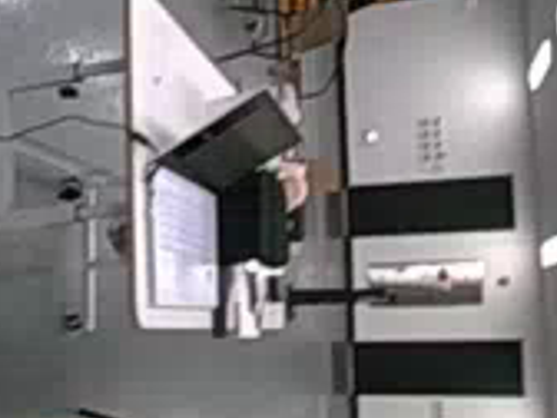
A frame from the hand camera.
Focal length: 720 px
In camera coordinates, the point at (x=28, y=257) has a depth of 6.9ft.
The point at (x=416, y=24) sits 32.5ft from the camera.
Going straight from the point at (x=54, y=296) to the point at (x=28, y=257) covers 0.6ft.
